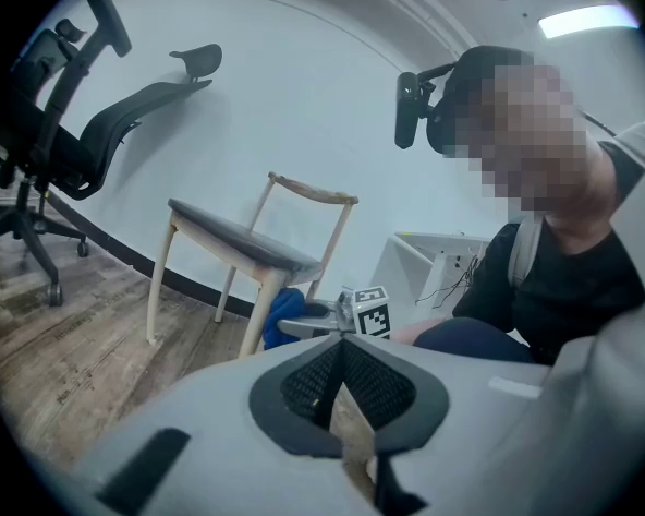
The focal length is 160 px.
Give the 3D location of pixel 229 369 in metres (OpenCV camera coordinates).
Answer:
(-0.046, 0.053, 0.065)

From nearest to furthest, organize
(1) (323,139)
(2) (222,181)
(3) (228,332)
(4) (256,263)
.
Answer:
(4) (256,263)
(3) (228,332)
(2) (222,181)
(1) (323,139)

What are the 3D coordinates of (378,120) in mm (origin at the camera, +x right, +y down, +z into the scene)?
(358, -921, 866)

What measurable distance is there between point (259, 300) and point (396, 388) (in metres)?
0.246

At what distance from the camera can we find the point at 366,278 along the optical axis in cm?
99.1

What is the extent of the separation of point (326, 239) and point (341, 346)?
795 mm

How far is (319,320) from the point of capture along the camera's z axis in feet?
0.870

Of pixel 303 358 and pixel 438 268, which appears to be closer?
pixel 303 358

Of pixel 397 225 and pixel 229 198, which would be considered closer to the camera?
pixel 229 198

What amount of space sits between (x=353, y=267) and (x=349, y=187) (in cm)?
46.7

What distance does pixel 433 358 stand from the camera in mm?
65

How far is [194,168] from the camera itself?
2.063ft

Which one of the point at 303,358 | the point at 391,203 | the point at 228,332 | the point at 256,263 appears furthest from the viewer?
the point at 391,203

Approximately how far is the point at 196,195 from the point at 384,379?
928mm

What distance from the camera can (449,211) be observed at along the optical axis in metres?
1.162

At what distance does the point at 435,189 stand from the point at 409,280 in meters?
0.767

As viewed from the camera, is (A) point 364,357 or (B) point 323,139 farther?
(B) point 323,139

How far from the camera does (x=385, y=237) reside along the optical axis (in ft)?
3.249

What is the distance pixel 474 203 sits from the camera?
4.247ft

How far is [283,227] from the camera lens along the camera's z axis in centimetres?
80.3

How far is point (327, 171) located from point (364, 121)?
460 millimetres

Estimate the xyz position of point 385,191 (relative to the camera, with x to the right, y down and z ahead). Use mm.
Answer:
(390, -422, 947)

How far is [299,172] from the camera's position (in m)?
0.785
